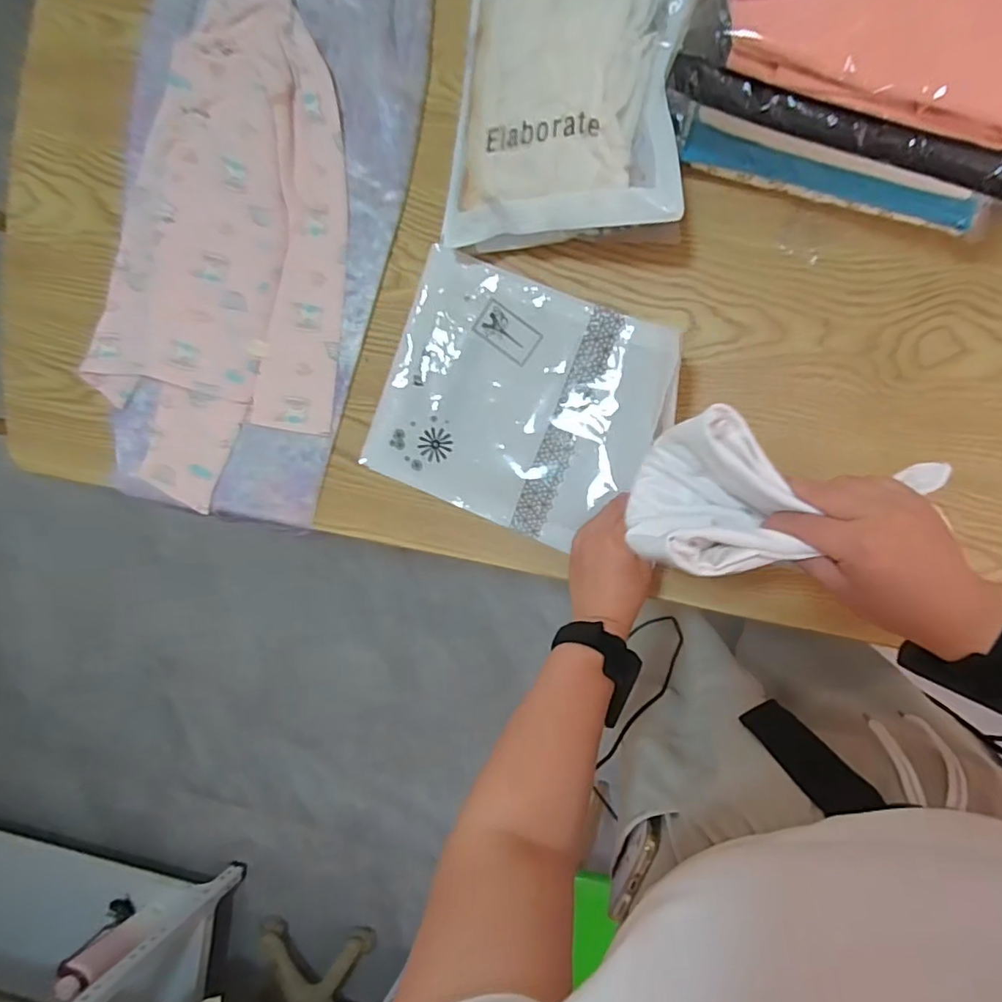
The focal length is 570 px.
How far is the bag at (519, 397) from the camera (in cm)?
56.5
